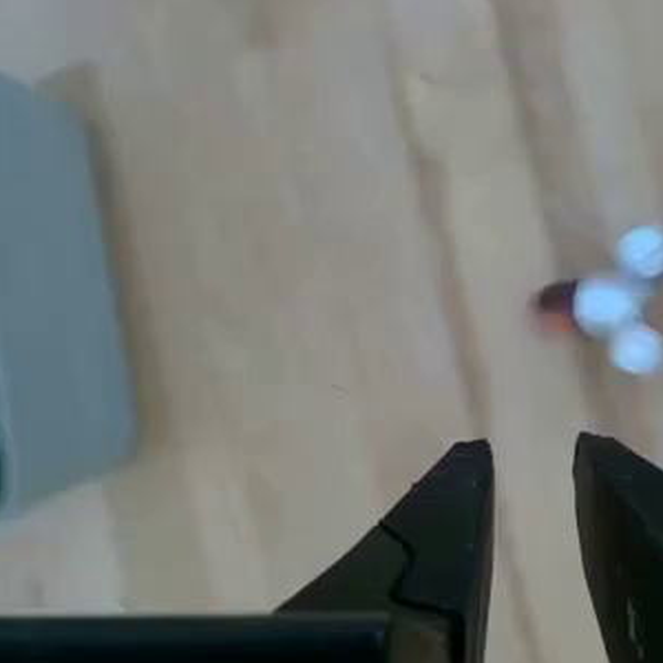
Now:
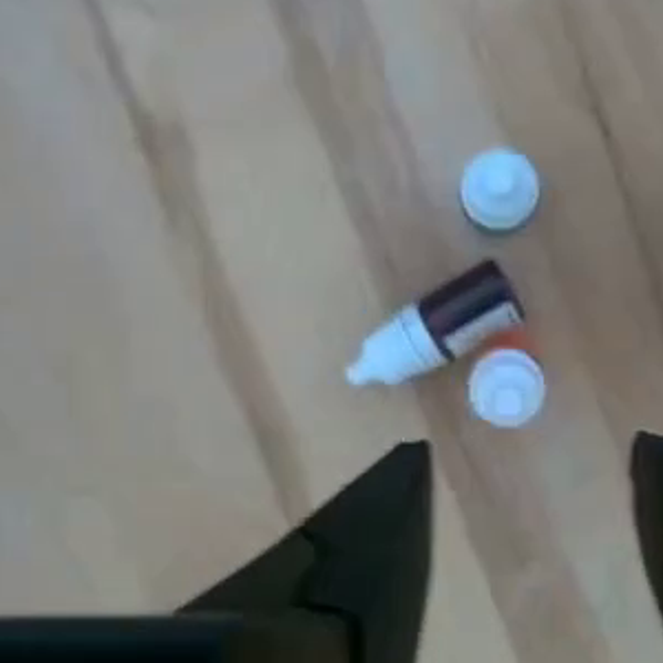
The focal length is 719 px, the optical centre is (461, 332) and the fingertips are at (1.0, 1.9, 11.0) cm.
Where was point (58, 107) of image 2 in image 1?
[364, 138]
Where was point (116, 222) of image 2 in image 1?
[390, 215]
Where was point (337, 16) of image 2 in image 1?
[554, 95]
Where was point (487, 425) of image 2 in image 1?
[620, 371]
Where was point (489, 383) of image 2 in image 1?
[626, 341]
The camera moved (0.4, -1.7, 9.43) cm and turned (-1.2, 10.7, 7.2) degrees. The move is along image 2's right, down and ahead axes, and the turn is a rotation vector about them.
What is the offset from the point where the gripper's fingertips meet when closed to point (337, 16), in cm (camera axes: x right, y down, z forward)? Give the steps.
In image 1: (554, 95)
Lens distortion: small
Without the rotation = (554, 95) rotated by (1.2, -10.7, -7.2) degrees = (388, 77)
Disparity in y = 77 - 16 = 61 px
Pixels from centre = 77 - 332 = -255 px
Depth = (focal length * move down - pixels from centre * move ahead) / disparity = (719 * (-1.7) - (-255) * 9.43) / 61 = (-1222.3 - (-2404.65)) / 61 = 1182.35 / 61 = 19.4 cm
Right of the camera = (x - centre x) * depth / focal length = (337 - 461) * 19.4 / 719 = -3.3 cm
Down from the camera = (y - centre y) * depth / focal length = (16 - 332) * 19.4 / 719 = -8.5 cm
From the fingertips = (right, down, depth) - fingertips = (-3.3, -8.5, 19.4) - (1.0, 1.9, 11.0) = (-4.3, -10.4, 8.4) cm
If I closed now, would that point be between the fingertips? no
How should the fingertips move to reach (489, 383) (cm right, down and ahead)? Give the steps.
In image 1: (626, 341)
Lens distortion: small
Without the rotation = (626, 341) rotated by (1.2, -10.7, -7.2) degrees = (488, 314)
Disparity in y = 314 - 383 = -69 px
Pixels from centre = 314 - 332 = -18 px
Depth = (focal length * move down - pixels from centre * move ahead) / disparity = (719 * (-1.7) - (-18) * 9.43) / (-69) = (-1222.3 - (-169.74)) / (-69) = -1052.56 / (-69) = 15.3 cm
Right of the camera = (x - centre x) * depth / focal length = (489 - 461) * 15.3 / 719 = 0.6 cm
Down from the camera = (y - centre y) * depth / focal length = (383 - 332) * 15.3 / 719 = 1.1 cm
From the fingertips = (right, down, depth) - fingertips = (0.6, 1.1, 15.3) - (1.0, 1.9, 11.0) = (-0.4, -0.8, 4.3) cm
If I closed now, would that point be between the fingertips? no
